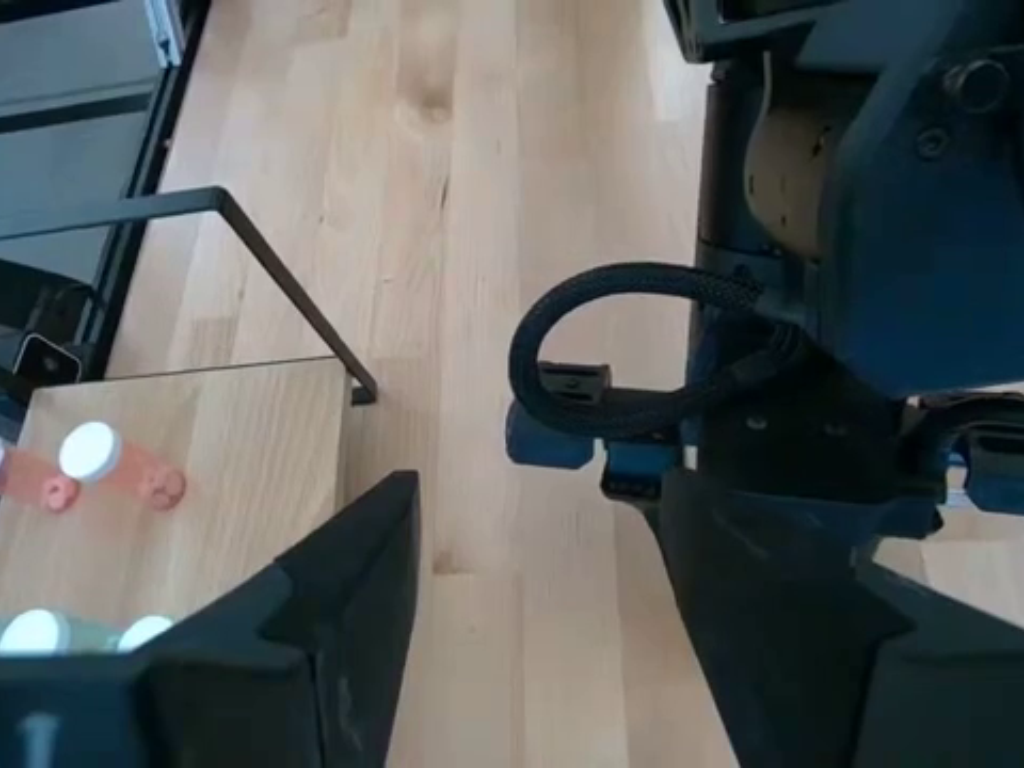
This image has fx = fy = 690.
Rotate the picture 90 degrees anticlockwise: which edge, top or bottom, is the white cap at <90, 451> now closer to?
Bottom
To approach the white cap at <90, 451>, should a gripper at the image's centre head left or right in the picture?
Left
